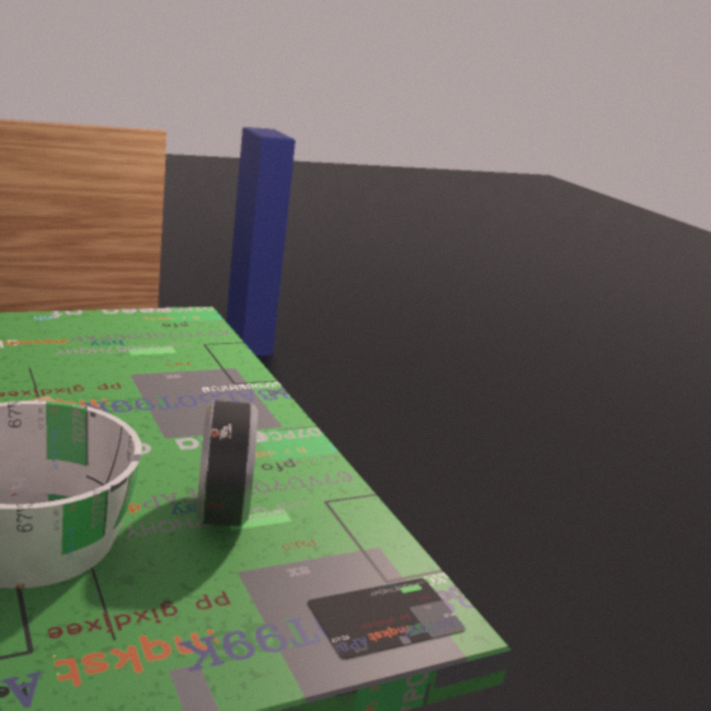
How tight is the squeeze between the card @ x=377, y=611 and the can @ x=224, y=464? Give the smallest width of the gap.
2.8 inches

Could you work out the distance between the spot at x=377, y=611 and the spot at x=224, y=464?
5.3 inches

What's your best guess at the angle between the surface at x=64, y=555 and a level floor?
74°

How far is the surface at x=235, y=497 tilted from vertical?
1°

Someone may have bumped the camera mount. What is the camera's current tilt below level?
22°

